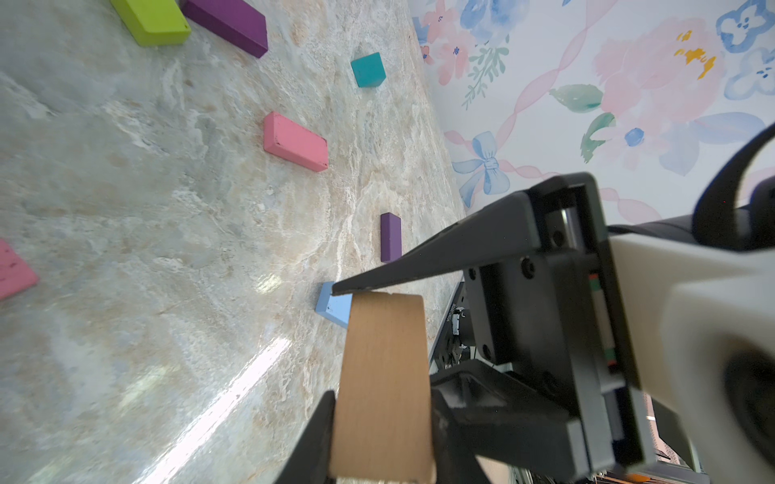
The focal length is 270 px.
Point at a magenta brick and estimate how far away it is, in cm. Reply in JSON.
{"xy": [292, 142], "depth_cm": 23.4}
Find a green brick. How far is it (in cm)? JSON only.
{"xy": [154, 21], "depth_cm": 16.1}
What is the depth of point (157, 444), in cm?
14.9
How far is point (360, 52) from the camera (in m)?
0.367
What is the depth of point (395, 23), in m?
0.470
